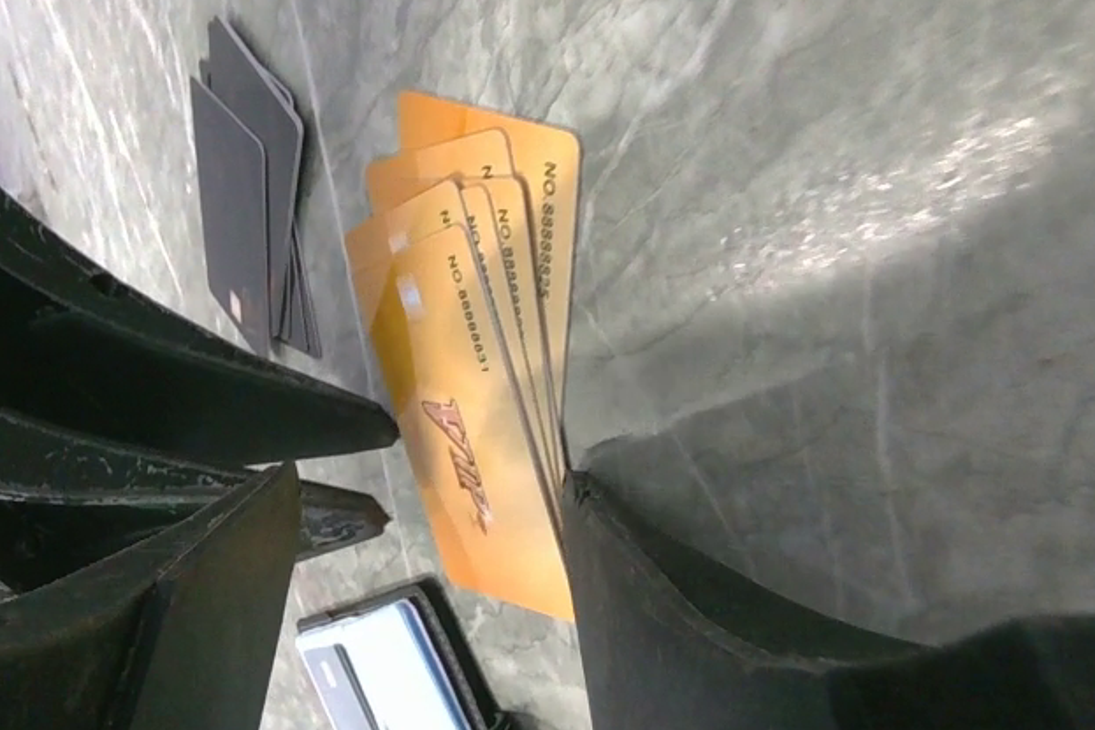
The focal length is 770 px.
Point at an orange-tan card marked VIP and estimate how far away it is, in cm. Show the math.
Pixel: (433, 335)
Edges: (409, 248), (518, 603)
Apparent span = sqrt((518 - 409)^2 + (603 - 248)^2) = 371 px
Real span: about 8.7 cm
Distance = focal length * real span / apparent span = 770 * 8.7 / 371 = 18.1 cm
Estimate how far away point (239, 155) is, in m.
0.231
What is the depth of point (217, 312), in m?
0.319
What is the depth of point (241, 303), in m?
0.272
